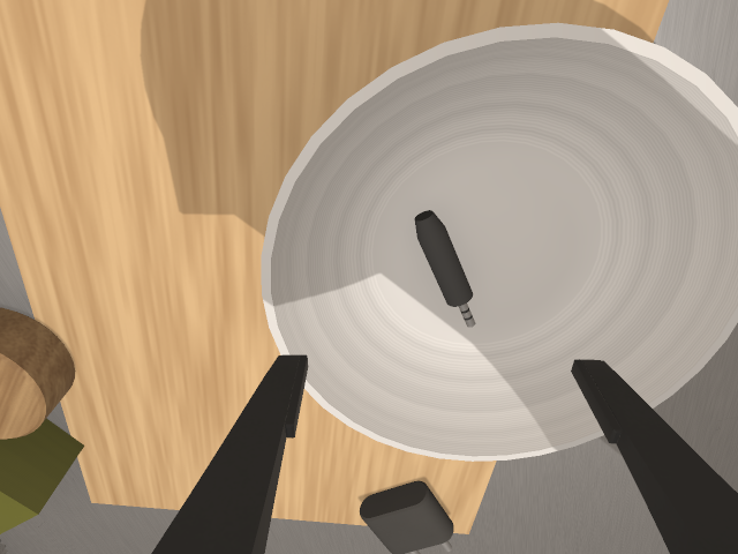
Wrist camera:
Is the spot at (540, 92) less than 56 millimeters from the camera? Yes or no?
No.

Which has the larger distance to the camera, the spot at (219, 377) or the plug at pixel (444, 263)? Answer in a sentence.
Between the spot at (219, 377) and the plug at pixel (444, 263), the one lying at greater depth is the spot at (219, 377).

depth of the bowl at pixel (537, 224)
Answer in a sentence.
The image puts the bowl at pixel (537, 224) at a depth of 165 millimeters.

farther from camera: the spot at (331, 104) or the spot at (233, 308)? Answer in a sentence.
When the spot at (331, 104) and the spot at (233, 308) are compared by camera distance, the farther is the spot at (233, 308).

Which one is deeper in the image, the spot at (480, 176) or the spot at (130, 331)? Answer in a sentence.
Out of the spot at (130, 331) and the spot at (480, 176), the one further from the camera is the spot at (130, 331).

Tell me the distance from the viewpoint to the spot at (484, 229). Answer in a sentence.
As far as I can tell, the spot at (484, 229) is 166 millimeters from the camera.

